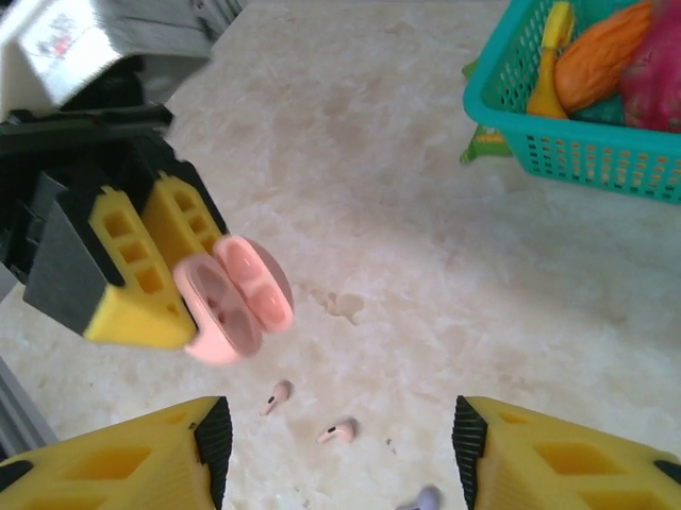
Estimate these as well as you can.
Question: As seen in the photo, which lies farther from the camera: the pink earbuds at (278, 396) or the case at (234, 298)?
(A) the pink earbuds (B) the case
Answer: A

Question: Find the real distance, not the image one, between the case at (234, 298) and the surface at (277, 67).
(A) 0.975m (B) 1.715m (C) 0.554m
Answer: C

Question: What is the distance between the surface at (29, 233) and the pink earbuds at (278, 396), measured point to point?
(A) 0.469m (B) 0.261m
Answer: B

Question: how far away is the surface at (277, 67) from the camera in this shot
(A) 0.370m (B) 0.216m (C) 0.634m (D) 0.126m
Answer: C

